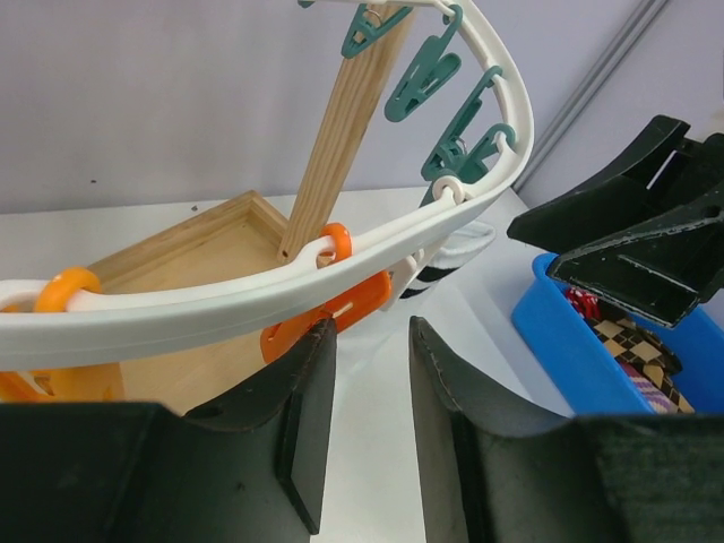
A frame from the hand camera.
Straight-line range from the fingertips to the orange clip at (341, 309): 1.2 cm.
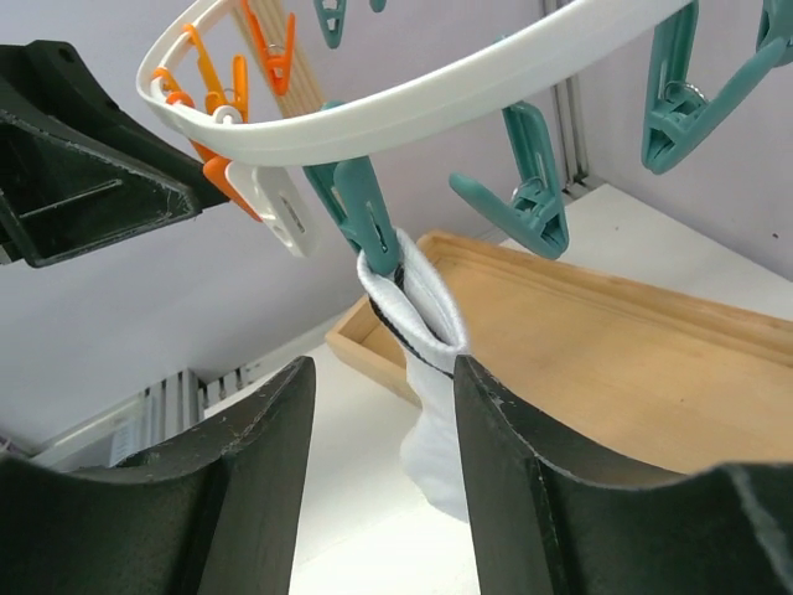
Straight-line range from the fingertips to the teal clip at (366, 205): 5.2 cm.
